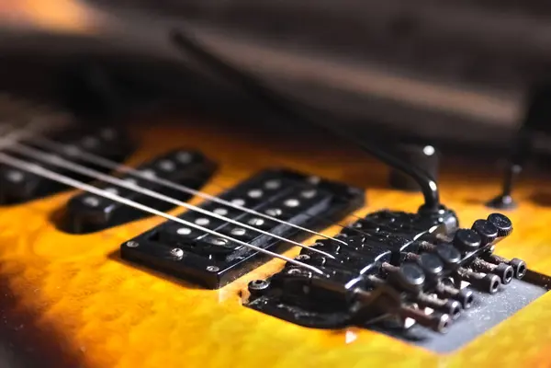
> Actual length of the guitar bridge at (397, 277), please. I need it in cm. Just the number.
9.0
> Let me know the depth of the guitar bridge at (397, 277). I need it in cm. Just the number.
39.0
